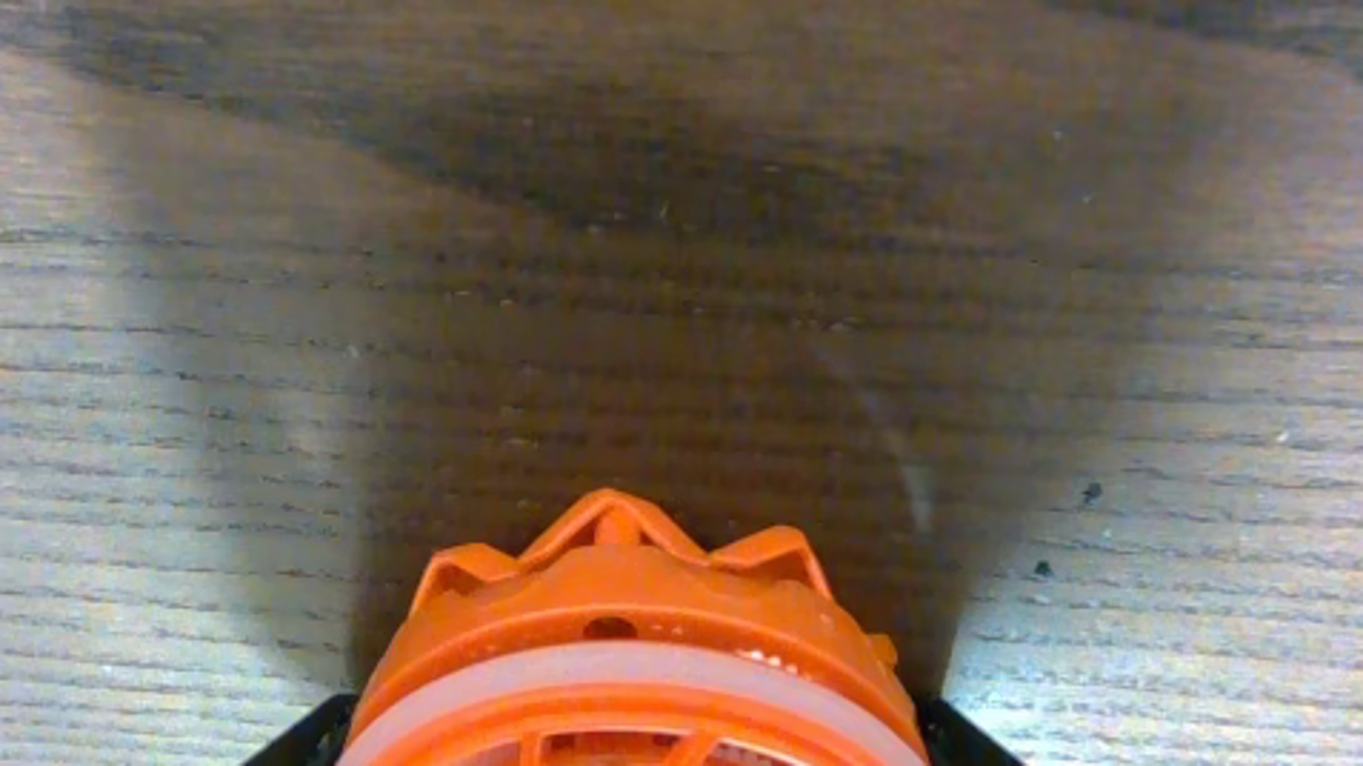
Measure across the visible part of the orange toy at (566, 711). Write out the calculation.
True size ≈ 4.3 cm
Edge pixels: (358, 711), (912, 711)
Size in the image = 912 - 358 = 554 px
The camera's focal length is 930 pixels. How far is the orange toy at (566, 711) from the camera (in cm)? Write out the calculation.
Distance = focal length × true size / size in the image = 930 × 4.3 / 554 = 7.2 cm
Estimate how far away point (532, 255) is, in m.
0.070
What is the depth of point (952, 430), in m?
0.077
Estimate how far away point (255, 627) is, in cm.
9.1
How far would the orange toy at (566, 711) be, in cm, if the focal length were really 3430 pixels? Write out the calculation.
Distance = focal length × true size / size in the image = 3430 × 4.3 / 554 = 26.6 cm
